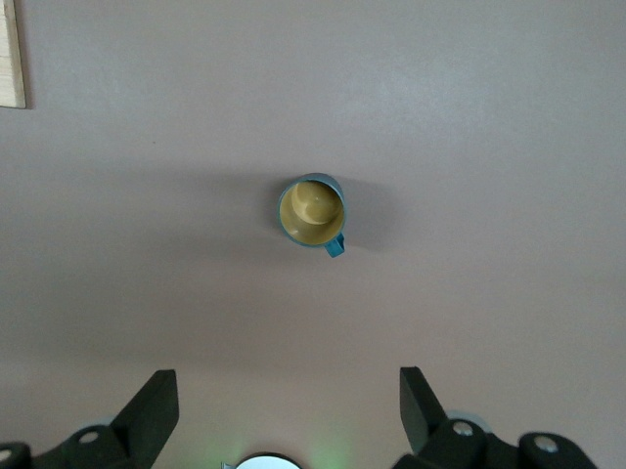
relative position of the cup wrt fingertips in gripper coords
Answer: Right by 0.009 m, up by 0.060 m and forward by 0.387 m.
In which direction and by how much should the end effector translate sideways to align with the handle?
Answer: Right by 0.041 m.
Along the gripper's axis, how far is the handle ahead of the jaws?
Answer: 0.342 m.
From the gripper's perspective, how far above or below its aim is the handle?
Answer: Up by 0.003 m.
